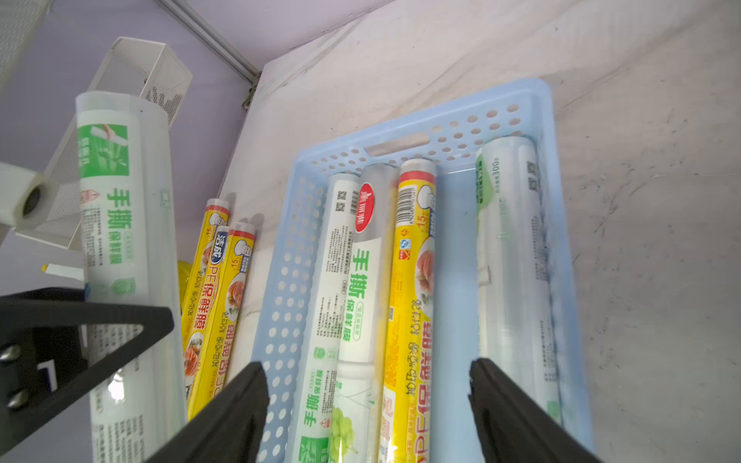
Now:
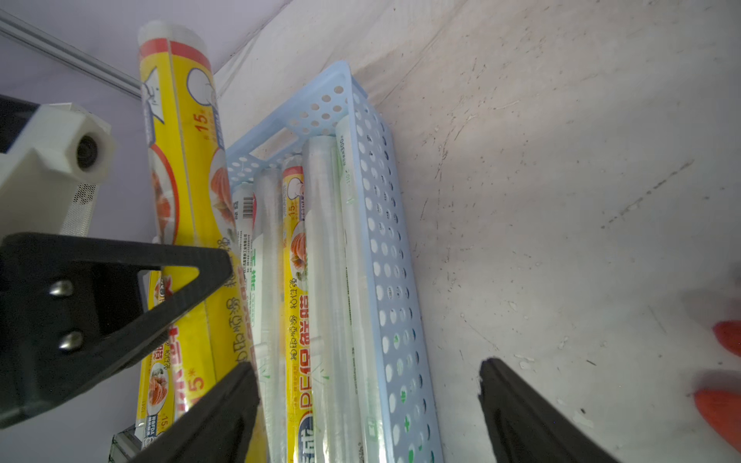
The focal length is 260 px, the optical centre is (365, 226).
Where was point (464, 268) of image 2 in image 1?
[626, 347]
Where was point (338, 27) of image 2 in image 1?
[473, 32]
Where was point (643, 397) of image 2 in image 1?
out of view
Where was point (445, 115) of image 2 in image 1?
[618, 165]
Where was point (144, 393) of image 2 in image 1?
hidden
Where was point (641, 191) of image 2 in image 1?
out of view
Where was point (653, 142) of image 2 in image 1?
out of view
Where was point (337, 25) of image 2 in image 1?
[472, 29]
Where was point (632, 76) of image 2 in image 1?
out of view
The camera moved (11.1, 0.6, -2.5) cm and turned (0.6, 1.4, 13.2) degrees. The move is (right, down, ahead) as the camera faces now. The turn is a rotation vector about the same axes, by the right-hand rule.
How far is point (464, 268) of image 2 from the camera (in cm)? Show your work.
In image 1: (626, 347)
Lens distortion: small
Corrected for the turn = (626, 347) rotated by (-0.6, -1.4, -13.2) degrees = (635, 286)
Parallax in x = 635 - 464 = 171 px
Pixels from centre = 635 - 365 = 270 px
Depth = (focal length * move right - pixels from centre * move ahead) / parallax = (260 * 11.1 - 270 * (-2.5)) / 171 = (2886 - (-675)) / 171 = 3561 / 171 = 20.8 cm
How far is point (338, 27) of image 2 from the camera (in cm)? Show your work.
In image 1: (473, 32)
Lens distortion: small, but non-square pixels can throw off triangulation
Depth: about 36.0 cm
